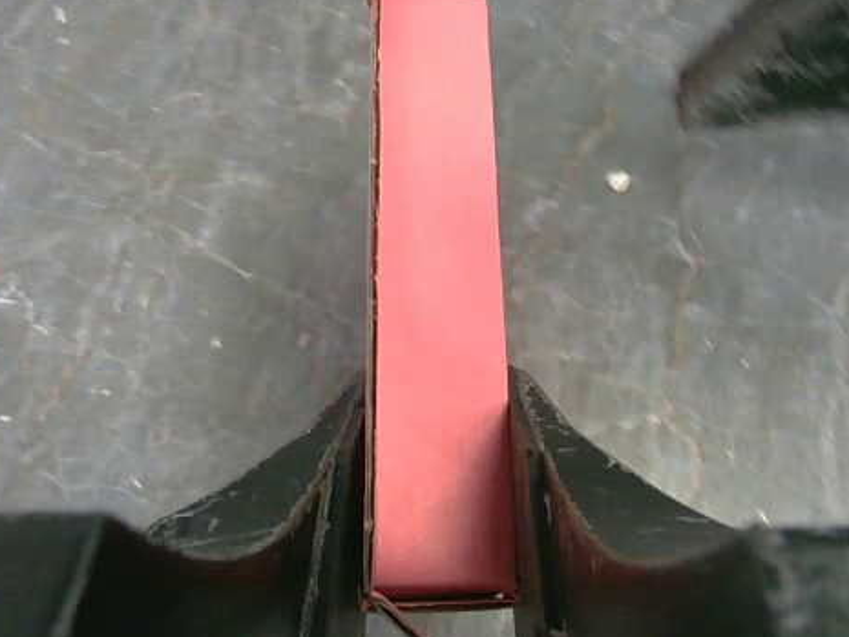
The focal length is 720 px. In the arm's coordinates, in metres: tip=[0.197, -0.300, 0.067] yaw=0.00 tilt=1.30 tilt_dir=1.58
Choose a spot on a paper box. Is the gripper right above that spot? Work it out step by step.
Paper box: at (439, 444)
Where the gripper would land: (441, 392)
Offset right in the image ≈ 0.001 m
Offset up in the image ≈ -0.018 m
Image right, in the arm's axes = (cos(yaw), sin(yaw)) = (cos(0.00), sin(0.00)) = (1.000, 0.000)
Image up, in the arm's axes = (-sin(yaw), cos(yaw)) = (0.000, 1.000)
Move = offset right × image right + offset up × image up = 0.001 × (1.000, 0.000) + (-0.018) × (0.000, 1.000) = (0.001, -0.018) m
New position = tip + move = (0.197, -0.300) + (0.001, -0.018) = (0.198, -0.318) m
Distance to move = √(0.001² + (-0.018)²) = 0.018 m
Lined up (within 0.02 m)? 0.018 < 0.02, so yes
